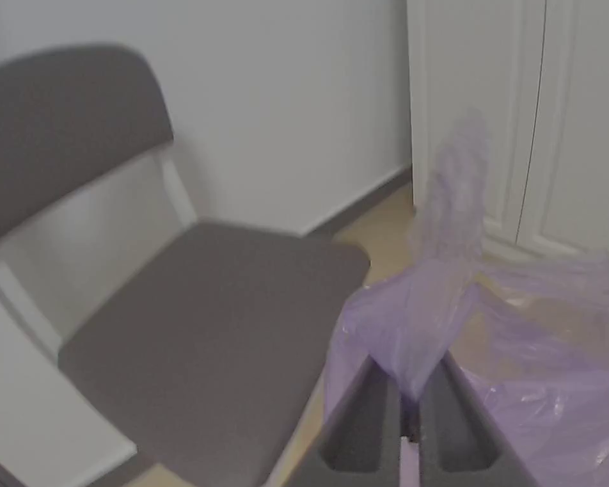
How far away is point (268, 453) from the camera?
31.9 centimetres

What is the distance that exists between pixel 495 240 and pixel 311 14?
903 mm

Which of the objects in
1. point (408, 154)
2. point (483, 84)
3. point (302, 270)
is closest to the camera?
point (302, 270)

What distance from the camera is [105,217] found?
0.74 meters

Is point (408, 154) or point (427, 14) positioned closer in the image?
point (427, 14)

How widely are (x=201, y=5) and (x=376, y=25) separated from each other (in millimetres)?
609

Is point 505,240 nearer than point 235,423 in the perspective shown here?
No

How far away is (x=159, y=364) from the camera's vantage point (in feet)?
1.38

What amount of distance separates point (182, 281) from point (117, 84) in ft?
1.07

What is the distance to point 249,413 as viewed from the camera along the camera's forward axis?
354mm

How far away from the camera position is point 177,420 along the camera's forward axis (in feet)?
1.18

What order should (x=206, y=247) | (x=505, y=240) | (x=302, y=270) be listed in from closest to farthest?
(x=302, y=270) < (x=206, y=247) < (x=505, y=240)

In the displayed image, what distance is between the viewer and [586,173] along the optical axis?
1.976 feet

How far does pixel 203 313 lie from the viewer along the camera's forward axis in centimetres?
47.8

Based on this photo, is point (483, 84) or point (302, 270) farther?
point (483, 84)

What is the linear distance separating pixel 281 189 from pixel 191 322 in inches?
24.53

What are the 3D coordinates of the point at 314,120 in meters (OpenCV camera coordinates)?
(0.020, -0.373, 0.989)

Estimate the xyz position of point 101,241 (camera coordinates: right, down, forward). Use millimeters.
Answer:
(-473, 12, 758)

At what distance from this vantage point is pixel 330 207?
1.19 meters

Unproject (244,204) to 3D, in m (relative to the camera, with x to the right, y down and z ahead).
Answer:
(-0.171, -0.107, 0.967)

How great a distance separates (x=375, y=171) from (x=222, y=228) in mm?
796

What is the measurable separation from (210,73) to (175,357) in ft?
2.06

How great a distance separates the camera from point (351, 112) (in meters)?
1.06
